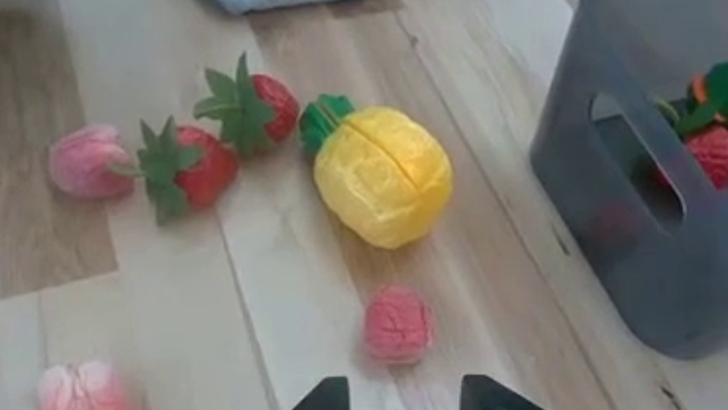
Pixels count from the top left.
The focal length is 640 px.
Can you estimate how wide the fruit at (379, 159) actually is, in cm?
5
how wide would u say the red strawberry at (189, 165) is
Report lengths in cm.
3
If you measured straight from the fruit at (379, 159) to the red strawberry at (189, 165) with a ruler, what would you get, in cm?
7
